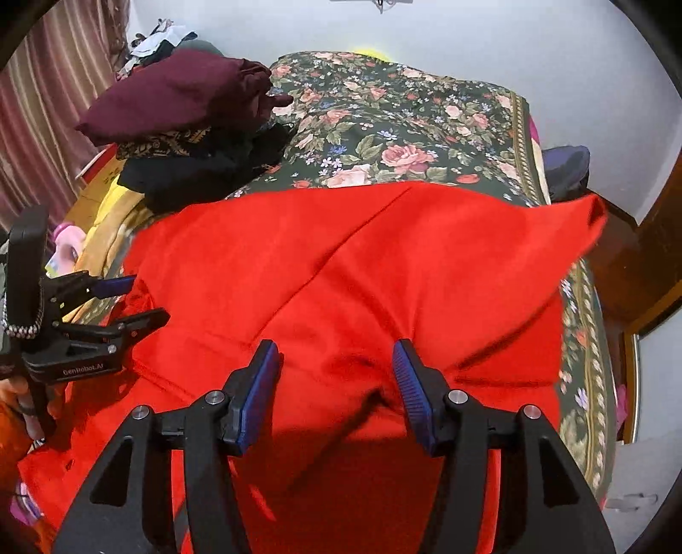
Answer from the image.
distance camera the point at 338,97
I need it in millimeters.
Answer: About 470 mm
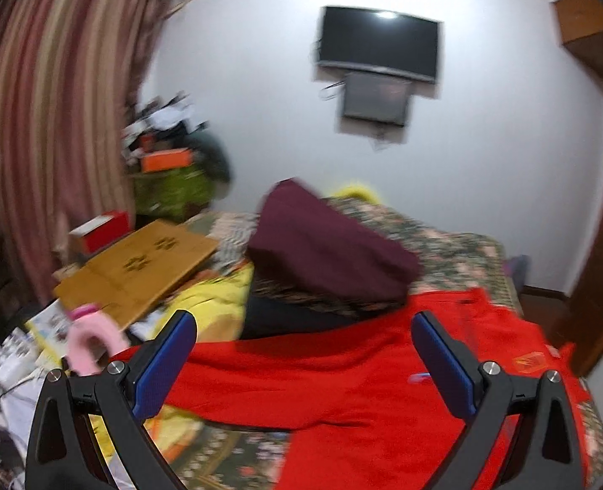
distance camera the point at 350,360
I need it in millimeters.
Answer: About 377 mm
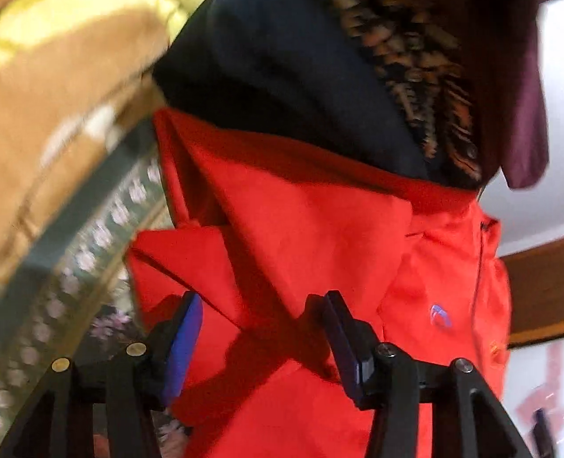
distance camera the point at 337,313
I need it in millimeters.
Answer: About 101 mm
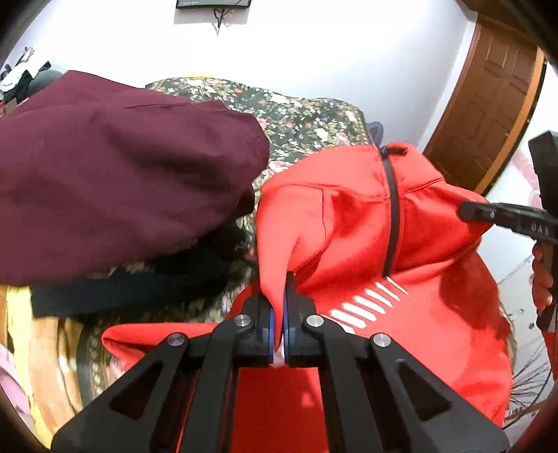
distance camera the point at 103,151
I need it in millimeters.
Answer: About 81 mm
